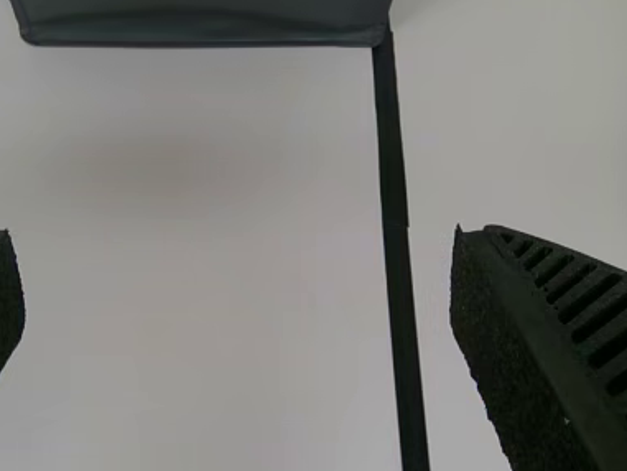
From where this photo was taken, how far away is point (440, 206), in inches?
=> 19.0 inches
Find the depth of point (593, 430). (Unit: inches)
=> 2.9 inches
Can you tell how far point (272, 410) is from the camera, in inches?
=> 16.4 inches
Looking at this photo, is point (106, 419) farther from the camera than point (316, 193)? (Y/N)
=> N
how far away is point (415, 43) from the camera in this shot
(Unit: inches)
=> 21.2 inches
